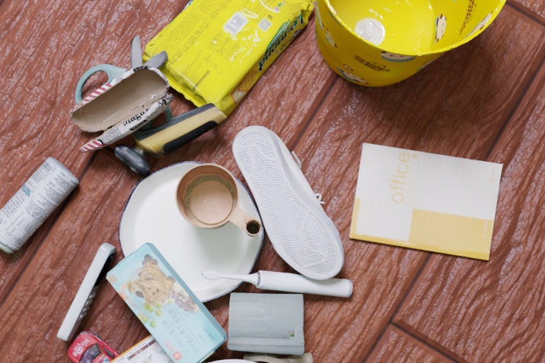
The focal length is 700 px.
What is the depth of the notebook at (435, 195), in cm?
102.4
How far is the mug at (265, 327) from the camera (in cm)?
96.5
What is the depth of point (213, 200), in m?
0.899
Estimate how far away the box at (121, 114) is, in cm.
97.7
